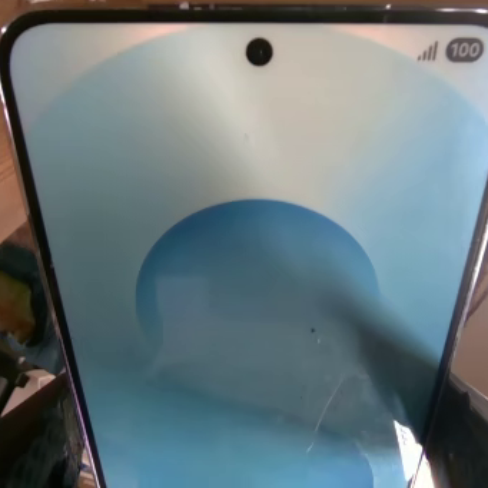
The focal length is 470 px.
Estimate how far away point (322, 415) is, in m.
0.09
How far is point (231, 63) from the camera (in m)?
0.06
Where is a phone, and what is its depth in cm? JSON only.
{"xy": [262, 145], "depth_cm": 6.9}
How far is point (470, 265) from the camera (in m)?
0.08
